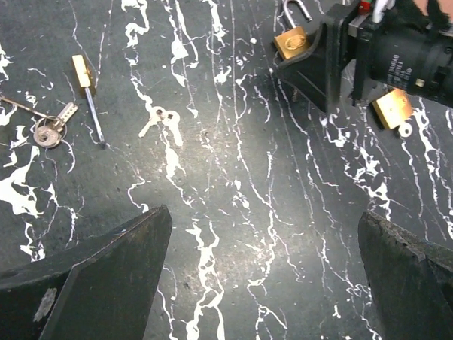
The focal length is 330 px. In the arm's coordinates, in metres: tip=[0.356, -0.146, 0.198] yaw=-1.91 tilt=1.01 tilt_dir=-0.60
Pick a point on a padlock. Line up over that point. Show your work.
Padlock: pixel (291, 41)
Going straight down, the gripper lands at: (192, 205)
Offset right in the picture ~ 0.092 m
Offset up in the picture ~ 0.169 m
Picture right, in the arm's axes = (cos(yaw), sin(yaw)) = (cos(-1.91), sin(-1.91)) = (-0.333, -0.943)
Picture up, in the arm's axes = (-sin(yaw), cos(yaw)) = (0.943, -0.333)
Move = offset right * picture right + offset up * picture up = 0.092 * (-0.333, -0.943) + 0.169 * (0.943, -0.333) = (0.129, -0.143) m
Target = tip + move = (0.356, -0.146) + (0.129, -0.143) = (0.485, -0.289) m
Distance to move = sqrt(0.129**2 + (-0.143)**2) = 0.193 m
Already lined up (within 0.02 m)? 0.193 >= 0.02, so no
